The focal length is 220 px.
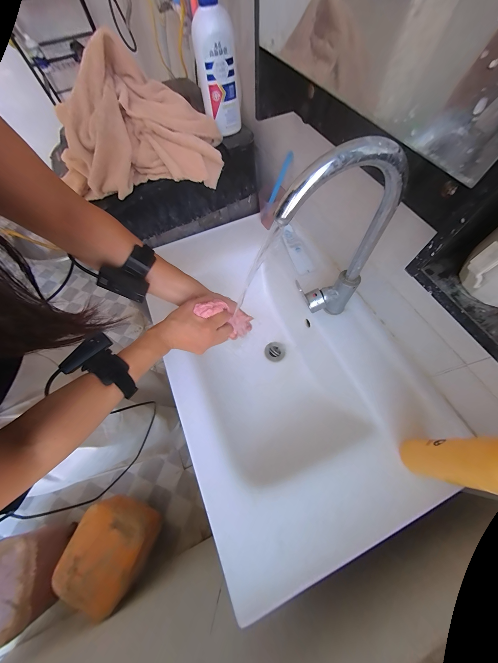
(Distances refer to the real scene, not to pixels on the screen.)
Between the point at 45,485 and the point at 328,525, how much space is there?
49.3 centimetres

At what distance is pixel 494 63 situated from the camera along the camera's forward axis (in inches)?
6.08

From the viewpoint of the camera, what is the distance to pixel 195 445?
413 mm

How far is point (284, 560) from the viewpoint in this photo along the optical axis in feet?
1.098

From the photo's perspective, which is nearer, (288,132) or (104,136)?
(104,136)

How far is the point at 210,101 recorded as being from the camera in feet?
1.647

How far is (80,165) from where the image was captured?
50.0 cm

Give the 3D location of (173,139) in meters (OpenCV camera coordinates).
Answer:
(-0.165, -0.420, 0.473)

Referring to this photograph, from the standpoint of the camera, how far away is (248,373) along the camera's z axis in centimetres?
59.2

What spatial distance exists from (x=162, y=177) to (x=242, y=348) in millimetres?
468

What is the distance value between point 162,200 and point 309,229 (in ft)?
1.261

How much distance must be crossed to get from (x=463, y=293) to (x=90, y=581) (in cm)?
125.9

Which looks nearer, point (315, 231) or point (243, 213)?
point (315, 231)

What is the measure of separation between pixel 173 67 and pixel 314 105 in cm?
93.3

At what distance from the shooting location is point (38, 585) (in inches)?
29.30

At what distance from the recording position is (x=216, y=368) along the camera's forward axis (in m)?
0.562

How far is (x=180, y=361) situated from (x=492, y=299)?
0.503 metres

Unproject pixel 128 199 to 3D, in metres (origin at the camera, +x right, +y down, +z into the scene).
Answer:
(-0.289, -0.317, 0.520)

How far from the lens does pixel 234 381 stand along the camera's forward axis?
22.35 inches

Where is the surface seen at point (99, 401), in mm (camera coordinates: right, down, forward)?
(-190, 90, 276)

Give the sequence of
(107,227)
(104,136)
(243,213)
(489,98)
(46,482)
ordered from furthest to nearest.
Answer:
(243,213), (104,136), (46,482), (107,227), (489,98)

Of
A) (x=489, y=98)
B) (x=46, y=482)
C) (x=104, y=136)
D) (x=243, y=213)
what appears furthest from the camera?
(x=243, y=213)

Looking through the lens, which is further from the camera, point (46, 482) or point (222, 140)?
point (222, 140)
